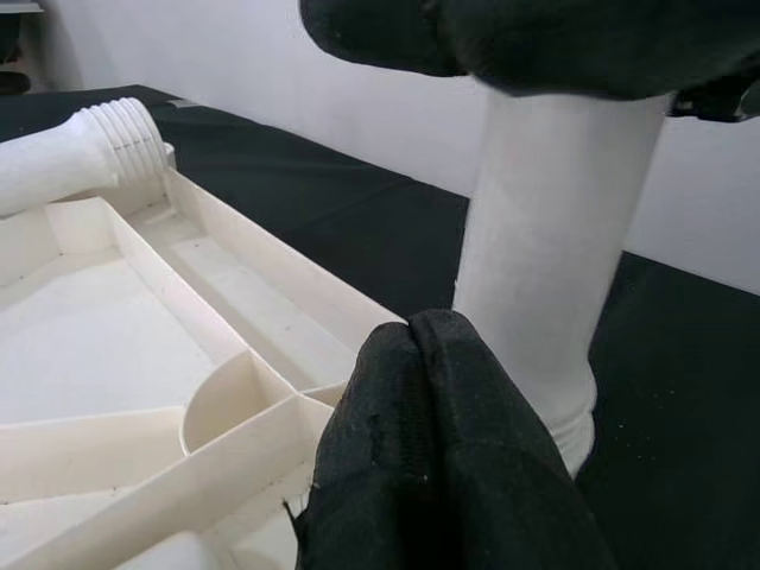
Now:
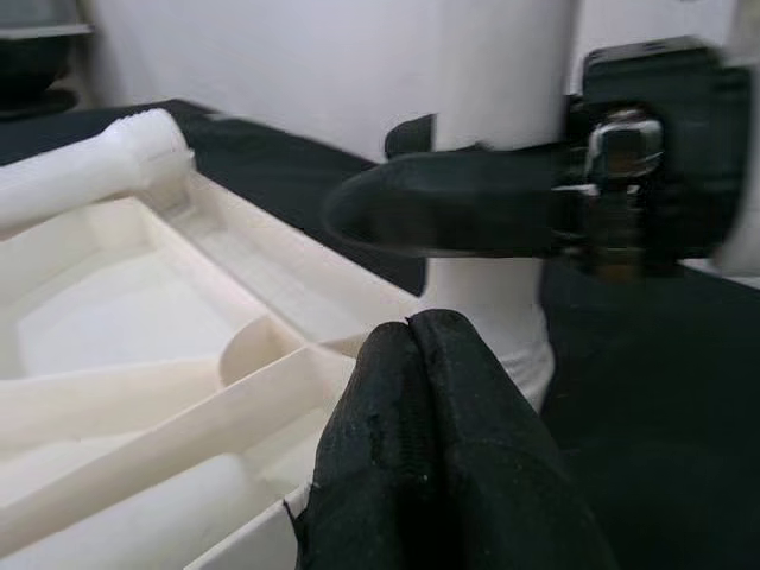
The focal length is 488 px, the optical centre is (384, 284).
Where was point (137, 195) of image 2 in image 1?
[104, 194]
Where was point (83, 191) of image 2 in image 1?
[43, 189]
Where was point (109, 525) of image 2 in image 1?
out of view
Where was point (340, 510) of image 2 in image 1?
on the gripper
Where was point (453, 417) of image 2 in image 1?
on the gripper
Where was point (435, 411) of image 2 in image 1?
on the gripper
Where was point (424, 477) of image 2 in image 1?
on the gripper
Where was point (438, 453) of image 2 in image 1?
on the gripper
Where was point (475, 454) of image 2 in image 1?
on the gripper
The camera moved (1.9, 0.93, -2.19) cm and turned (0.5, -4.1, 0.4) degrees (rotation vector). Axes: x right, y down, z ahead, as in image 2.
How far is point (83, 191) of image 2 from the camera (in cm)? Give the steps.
In image 1: (43, 189)
Lens distortion: small
With the camera's turn undone = (43, 189) rotated by (-0.5, 4.1, -0.4) degrees = (92, 200)
Disparity in x = 92 - 83 = 9 px, too small to triangulate
Estimated depth ≈ 32.0 cm
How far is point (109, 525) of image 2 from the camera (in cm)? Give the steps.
In image 1: out of view, so can't triangulate
Estimated depth ≈ 13.5 cm
